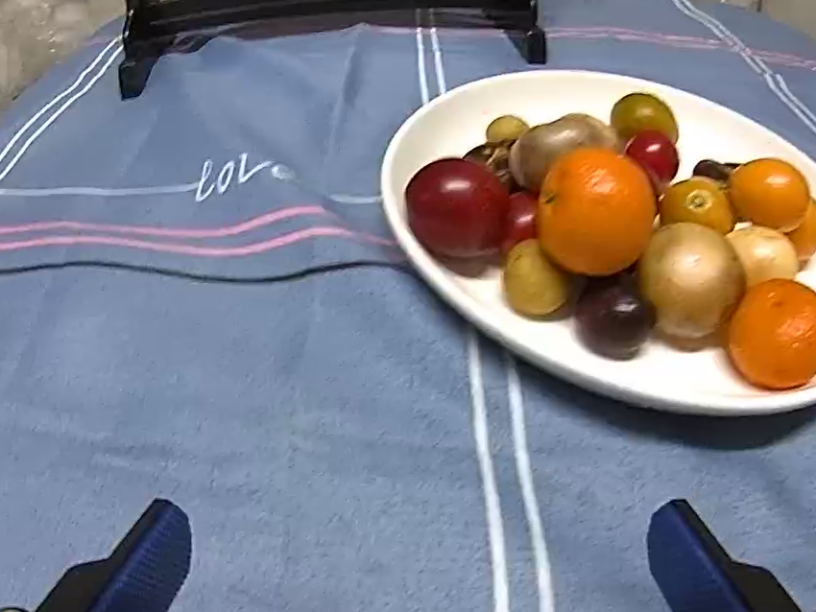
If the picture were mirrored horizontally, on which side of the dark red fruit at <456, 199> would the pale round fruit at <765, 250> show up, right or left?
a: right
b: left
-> b
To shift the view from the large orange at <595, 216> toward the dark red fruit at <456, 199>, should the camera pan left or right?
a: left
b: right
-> a
